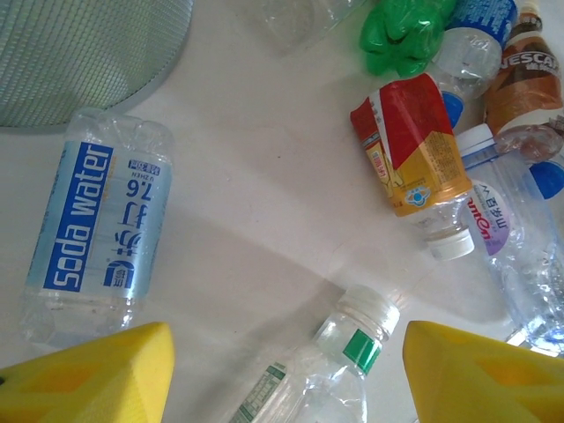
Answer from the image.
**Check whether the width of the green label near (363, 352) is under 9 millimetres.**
no

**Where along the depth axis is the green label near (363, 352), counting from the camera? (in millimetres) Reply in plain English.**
Roughly 213 millimetres from the viewpoint.

